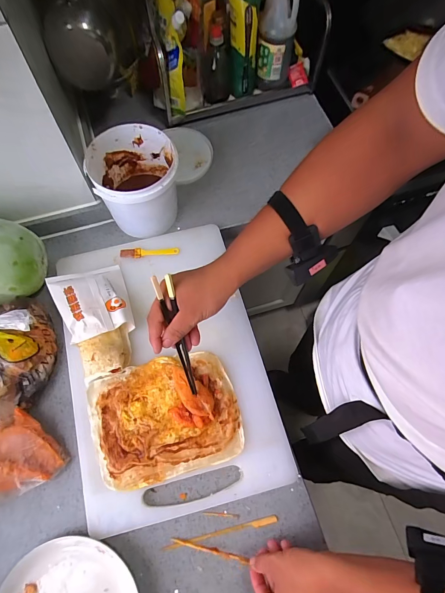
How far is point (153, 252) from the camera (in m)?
0.663
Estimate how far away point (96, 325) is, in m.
0.579
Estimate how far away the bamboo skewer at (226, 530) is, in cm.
51.8
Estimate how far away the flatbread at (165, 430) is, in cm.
55.3
